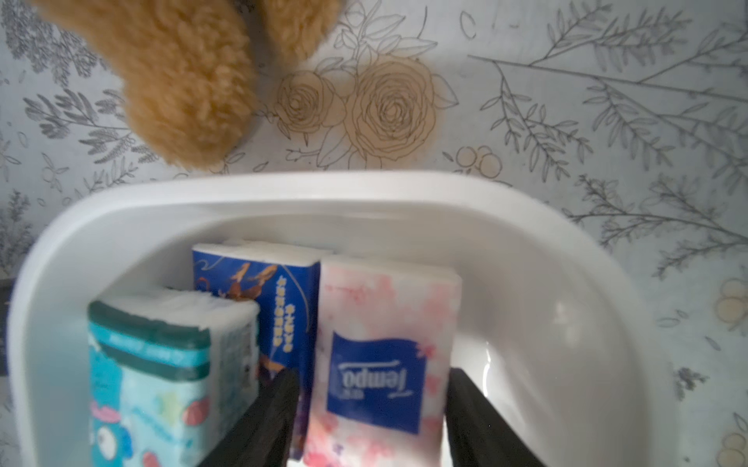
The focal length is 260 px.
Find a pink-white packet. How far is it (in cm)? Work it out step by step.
Pixel: (388, 304)
Edges: (315, 360), (448, 372)
Apparent span = √((448 - 315)² + (372 - 360)²) = 134 px
Physical span ≈ 4.6 cm
Depth = focal length × physical span / apparent span = 260 × 4.6 / 134 = 8.9 cm
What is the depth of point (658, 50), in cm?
9.8
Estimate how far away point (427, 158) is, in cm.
11.4
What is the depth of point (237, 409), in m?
0.08
